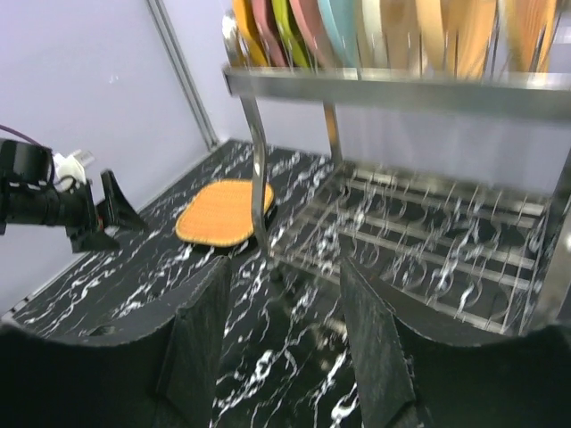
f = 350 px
[INFO] the spot at (350,393) depth value (metres): 0.465
[INFO] camera range to the spot at (480,126) (metres): 0.634
[INFO] camera-to-spot at (61,247) distance (metres): 0.846
